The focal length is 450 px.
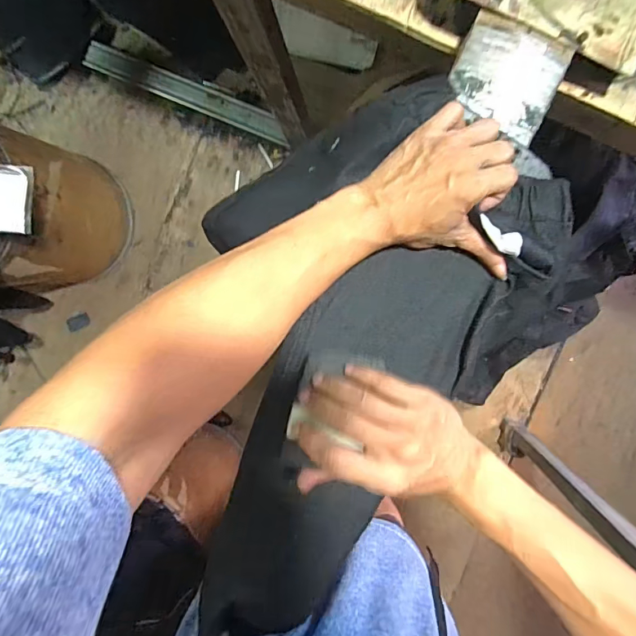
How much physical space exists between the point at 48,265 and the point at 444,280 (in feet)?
3.405

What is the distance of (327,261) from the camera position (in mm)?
337

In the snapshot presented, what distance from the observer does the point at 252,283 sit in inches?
11.25

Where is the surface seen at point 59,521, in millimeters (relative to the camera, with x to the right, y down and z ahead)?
(-96, 77, 191)

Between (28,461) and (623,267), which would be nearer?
(28,461)

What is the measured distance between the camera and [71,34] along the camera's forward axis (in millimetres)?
1343

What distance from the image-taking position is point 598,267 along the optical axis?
0.986 m

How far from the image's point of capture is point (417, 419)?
0.338 meters

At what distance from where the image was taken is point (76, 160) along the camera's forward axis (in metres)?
1.178

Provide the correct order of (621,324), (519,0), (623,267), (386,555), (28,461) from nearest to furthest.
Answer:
(28,461), (519,0), (386,555), (623,267), (621,324)

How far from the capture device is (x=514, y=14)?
0.380 metres

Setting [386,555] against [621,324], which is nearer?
[386,555]

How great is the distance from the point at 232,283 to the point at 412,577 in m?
0.535

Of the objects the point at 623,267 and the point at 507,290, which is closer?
the point at 507,290

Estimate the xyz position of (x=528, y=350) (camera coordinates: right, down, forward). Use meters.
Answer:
(0.655, 0.098, 1.322)

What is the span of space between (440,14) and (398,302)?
1.010 ft

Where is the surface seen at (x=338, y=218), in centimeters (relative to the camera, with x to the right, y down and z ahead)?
(1.8, -7.8, 34.9)

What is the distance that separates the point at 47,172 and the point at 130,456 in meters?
1.010

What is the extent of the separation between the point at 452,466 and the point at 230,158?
3.986 feet

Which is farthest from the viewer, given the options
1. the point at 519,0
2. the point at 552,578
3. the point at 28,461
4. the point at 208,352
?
the point at 519,0

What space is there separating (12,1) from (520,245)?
1.631m

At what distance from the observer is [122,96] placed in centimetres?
138.8

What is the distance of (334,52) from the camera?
48.68 inches
